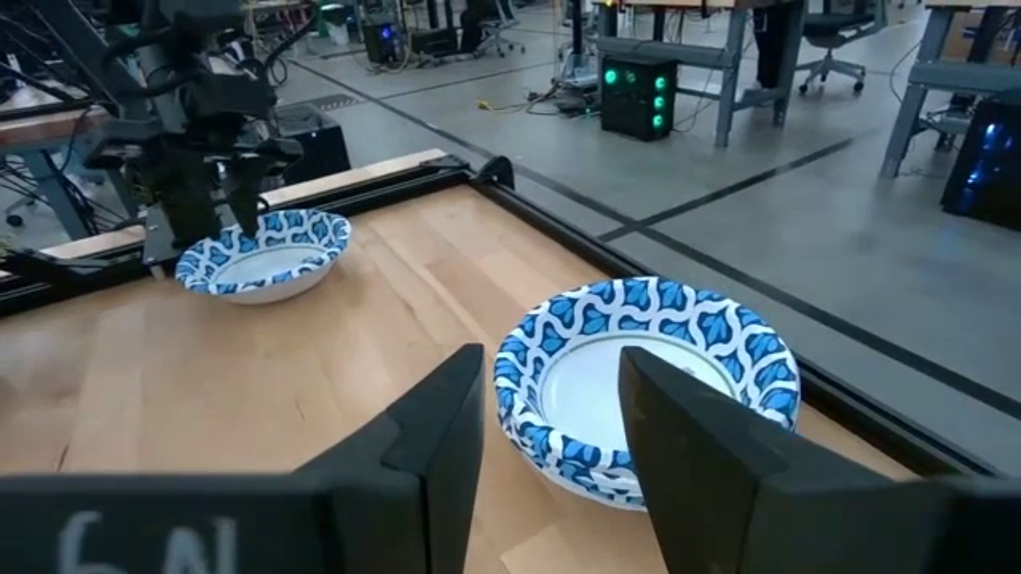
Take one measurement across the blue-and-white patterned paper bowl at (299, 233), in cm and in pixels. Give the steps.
Physical size: about 17.2 cm
Edge pixels: (188, 288), (350, 229)
Apparent size = sqrt((350 - 188)^2 + (288 - 229)^2) = 172 px
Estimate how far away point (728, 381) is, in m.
0.361
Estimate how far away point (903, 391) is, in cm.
144.7
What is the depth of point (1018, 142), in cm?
207.9
